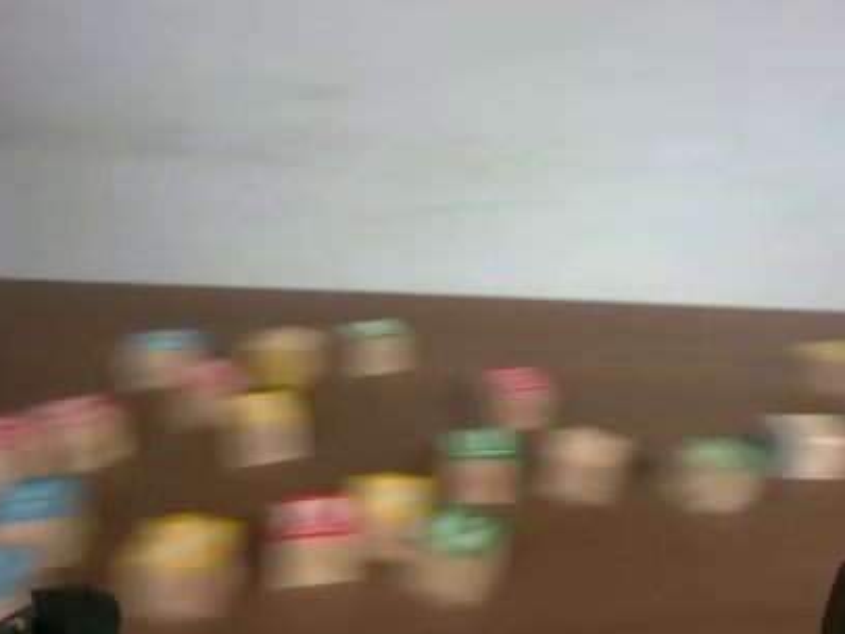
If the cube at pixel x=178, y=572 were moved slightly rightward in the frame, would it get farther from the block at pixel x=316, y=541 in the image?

no

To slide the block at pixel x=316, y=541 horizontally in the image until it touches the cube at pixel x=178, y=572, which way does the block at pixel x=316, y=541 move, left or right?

left

